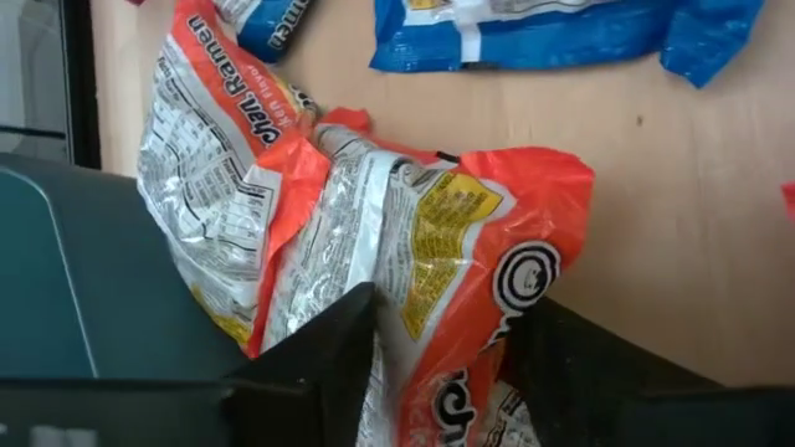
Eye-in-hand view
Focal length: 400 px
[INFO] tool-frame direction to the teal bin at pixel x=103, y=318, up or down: Down.
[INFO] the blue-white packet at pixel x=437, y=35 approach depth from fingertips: 5.8 centimetres.
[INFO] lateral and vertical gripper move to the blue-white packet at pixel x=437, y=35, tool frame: 0.2 centimetres right; 7.1 centimetres up.
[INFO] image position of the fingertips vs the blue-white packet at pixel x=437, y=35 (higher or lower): Lower.
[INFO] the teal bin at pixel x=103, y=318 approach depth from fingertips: 3.3 centimetres.
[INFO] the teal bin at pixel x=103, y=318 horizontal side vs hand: Left.
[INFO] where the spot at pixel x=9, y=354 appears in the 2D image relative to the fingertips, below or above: Below.
